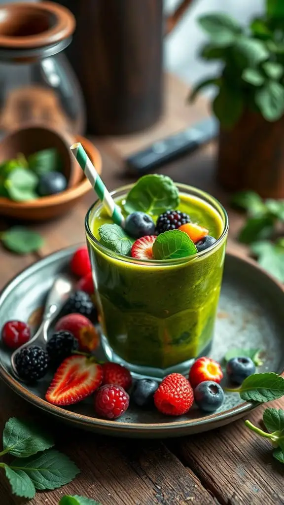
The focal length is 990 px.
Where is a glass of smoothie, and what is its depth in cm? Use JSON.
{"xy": [159, 289], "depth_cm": 54.3}
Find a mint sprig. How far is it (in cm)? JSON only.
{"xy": [153, 195], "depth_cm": 57.9}
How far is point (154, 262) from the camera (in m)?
0.530
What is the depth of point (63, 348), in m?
0.578
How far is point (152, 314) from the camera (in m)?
0.556
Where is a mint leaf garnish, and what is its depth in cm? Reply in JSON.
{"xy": [47, 469], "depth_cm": 53.1}
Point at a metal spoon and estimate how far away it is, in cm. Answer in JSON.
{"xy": [48, 315], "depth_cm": 61.8}
